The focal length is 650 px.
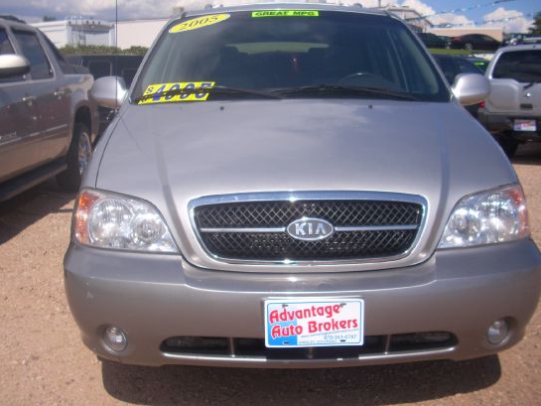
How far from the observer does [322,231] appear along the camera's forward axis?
246 cm

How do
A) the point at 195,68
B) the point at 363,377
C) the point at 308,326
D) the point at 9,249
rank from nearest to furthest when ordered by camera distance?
the point at 308,326 < the point at 363,377 < the point at 195,68 < the point at 9,249

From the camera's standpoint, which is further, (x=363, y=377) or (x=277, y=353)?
(x=363, y=377)

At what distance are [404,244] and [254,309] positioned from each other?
0.63 metres

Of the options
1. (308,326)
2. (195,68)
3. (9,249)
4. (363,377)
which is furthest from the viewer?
(9,249)

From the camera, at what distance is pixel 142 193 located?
2.57 metres

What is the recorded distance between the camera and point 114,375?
10.1ft

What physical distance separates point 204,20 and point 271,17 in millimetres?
417

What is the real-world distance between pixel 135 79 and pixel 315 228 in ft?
6.00

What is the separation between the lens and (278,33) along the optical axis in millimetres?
3902

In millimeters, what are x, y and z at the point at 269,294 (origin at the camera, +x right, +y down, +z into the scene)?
(-3, 332, 2368)

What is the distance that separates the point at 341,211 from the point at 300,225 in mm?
171

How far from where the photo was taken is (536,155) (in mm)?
10870

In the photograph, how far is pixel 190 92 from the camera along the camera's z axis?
11.4 feet

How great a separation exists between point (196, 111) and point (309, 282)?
1236 mm

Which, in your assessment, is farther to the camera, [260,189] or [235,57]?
[235,57]

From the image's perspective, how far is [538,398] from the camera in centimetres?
282

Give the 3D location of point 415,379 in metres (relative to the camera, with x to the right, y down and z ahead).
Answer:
(0.67, 0.82, 3.00)

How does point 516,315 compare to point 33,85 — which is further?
point 33,85

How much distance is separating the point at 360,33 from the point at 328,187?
1811 mm

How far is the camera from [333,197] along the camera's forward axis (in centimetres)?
247

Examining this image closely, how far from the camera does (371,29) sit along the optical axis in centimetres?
400

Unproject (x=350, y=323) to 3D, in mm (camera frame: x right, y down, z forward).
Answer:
(297, 443, 2393)
